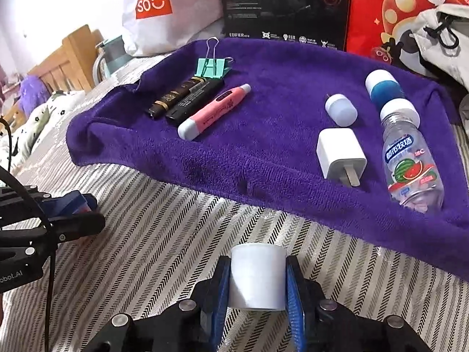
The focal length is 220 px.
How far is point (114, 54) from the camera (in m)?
0.366
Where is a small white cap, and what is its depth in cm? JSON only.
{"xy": [339, 107], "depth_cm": 16.5}
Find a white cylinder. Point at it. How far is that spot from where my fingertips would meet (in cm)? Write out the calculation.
Where the fingertips would meet: pixel (260, 266), depth ~ 12.9 cm
White cylinder: pixel (258, 265), depth ~ 9.9 cm
Forward = object depth - fingertip depth = 9.9 - 12.9 = -3.0 cm
Right of the fingertips ~ -0.1 cm
Down from the fingertips ~ -0.9 cm
Distance = sqrt(forward**2 + right**2 + down**2) = sqrt((-3.0)**2 + (-0.1)**2 + (-0.9)**2) = 3.1 cm
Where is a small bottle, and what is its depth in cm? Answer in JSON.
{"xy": [414, 181], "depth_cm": 11.2}
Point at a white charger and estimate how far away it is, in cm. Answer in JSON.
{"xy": [341, 157], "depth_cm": 12.6}
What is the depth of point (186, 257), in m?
0.132
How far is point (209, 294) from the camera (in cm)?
8.1
